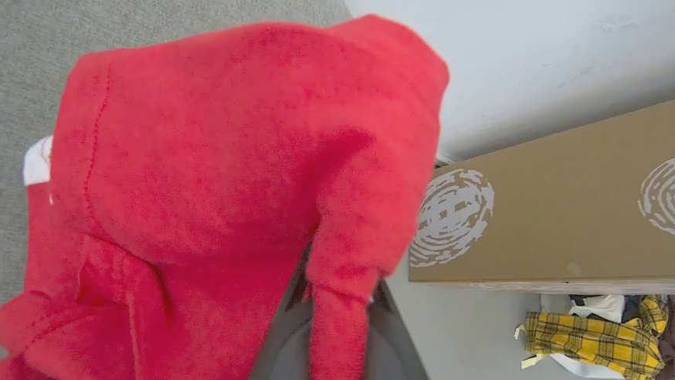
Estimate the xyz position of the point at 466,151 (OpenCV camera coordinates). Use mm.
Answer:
(268, -79, 799)

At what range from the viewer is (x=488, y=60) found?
0.539 meters

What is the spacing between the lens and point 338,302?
76 millimetres

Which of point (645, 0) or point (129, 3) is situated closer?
point (129, 3)

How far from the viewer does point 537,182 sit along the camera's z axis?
0.631m

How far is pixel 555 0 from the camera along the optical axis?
43.2 cm

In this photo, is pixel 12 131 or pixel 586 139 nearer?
pixel 12 131

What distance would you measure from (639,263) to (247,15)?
0.580 metres

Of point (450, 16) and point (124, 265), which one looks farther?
point (450, 16)

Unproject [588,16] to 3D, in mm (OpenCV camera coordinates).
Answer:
(297, -205, 450)

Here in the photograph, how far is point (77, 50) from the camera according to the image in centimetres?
18.6

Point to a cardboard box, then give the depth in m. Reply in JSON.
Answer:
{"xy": [619, 221], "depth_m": 0.537}

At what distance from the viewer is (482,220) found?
685 millimetres

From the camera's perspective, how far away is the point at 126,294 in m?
0.122

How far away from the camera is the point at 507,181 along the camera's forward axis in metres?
0.666

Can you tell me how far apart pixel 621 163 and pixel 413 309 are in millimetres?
447

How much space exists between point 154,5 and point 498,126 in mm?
629

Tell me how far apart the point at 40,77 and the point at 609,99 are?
0.717 m
